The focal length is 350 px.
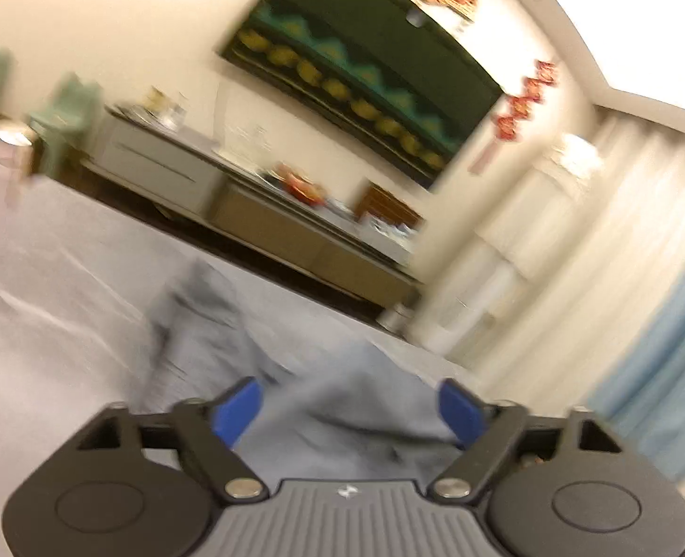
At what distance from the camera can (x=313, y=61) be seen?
1443 mm

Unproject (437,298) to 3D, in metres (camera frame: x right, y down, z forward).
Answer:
(0.609, 0.127, 2.203)

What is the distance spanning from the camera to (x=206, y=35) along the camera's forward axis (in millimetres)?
1332

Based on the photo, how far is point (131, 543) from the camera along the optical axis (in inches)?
1.48

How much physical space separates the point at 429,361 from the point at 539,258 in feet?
4.536

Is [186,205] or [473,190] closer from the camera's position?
[186,205]

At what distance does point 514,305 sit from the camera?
2020mm

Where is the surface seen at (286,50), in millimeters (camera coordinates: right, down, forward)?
(-272, -1082, 1392)

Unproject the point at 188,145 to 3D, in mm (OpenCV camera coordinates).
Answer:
(-669, -580, 1341)

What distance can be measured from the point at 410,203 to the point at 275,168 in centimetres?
81.0

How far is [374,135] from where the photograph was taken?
170.2cm

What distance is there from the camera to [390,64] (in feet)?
4.919

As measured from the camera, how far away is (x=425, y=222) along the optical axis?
6.928 ft

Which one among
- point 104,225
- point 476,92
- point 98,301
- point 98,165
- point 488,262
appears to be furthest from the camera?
point 488,262

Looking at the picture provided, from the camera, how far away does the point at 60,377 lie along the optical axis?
0.264m

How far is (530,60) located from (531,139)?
1.749 feet

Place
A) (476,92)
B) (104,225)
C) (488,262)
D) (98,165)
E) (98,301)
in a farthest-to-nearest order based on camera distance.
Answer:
(488,262) > (476,92) > (98,165) > (104,225) > (98,301)

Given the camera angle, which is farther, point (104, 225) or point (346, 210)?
point (346, 210)

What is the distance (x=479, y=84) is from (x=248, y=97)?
4.014 ft

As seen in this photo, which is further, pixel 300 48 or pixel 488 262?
pixel 488 262

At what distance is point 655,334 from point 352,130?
72.33 inches

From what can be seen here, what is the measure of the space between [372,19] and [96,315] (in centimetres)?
169.9

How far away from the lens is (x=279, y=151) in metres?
1.740
